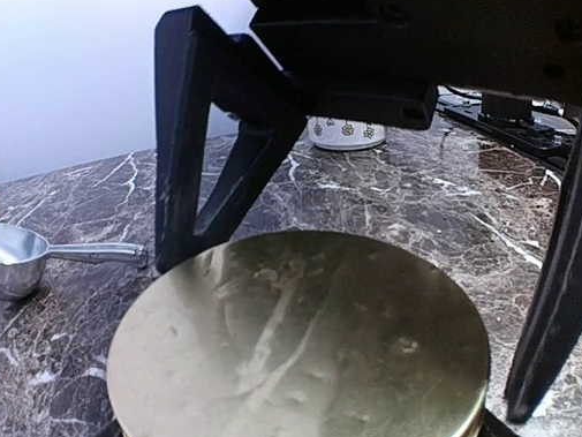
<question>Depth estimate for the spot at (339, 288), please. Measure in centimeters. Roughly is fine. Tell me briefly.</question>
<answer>9 cm or so.</answer>
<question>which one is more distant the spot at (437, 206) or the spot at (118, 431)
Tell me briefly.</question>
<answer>the spot at (437, 206)</answer>
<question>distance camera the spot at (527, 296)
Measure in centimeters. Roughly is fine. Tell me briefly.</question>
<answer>Somewhere near 17 cm.</answer>
